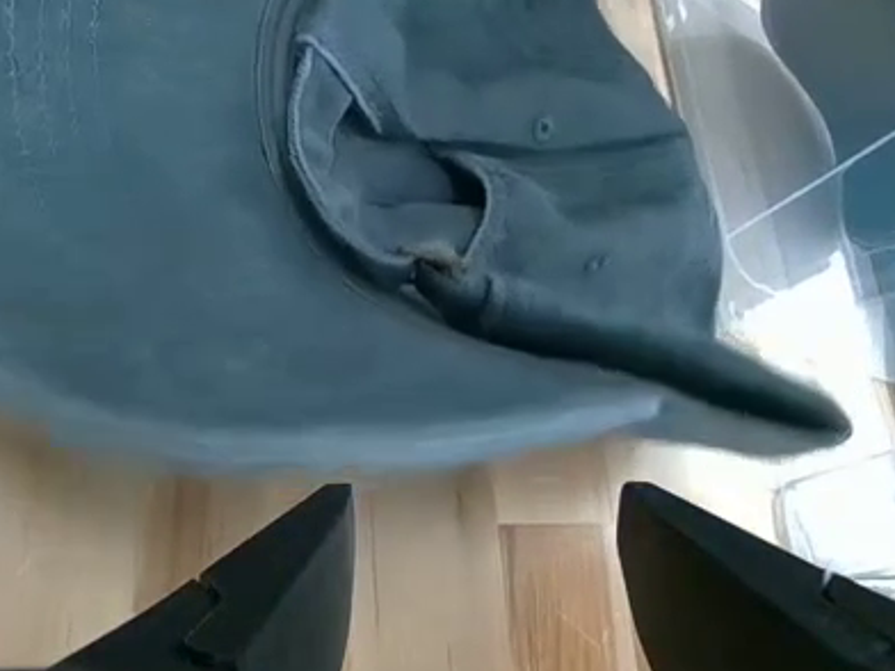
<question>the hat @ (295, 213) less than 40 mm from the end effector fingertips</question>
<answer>No.</answer>
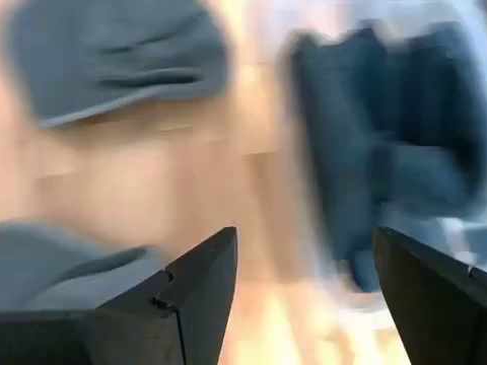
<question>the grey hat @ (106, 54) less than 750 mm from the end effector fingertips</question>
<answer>Yes.</answer>
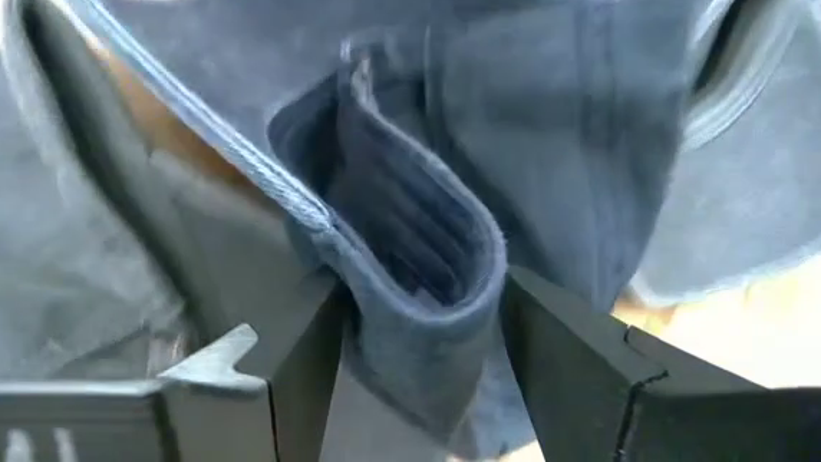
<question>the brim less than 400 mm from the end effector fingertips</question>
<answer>Yes.</answer>
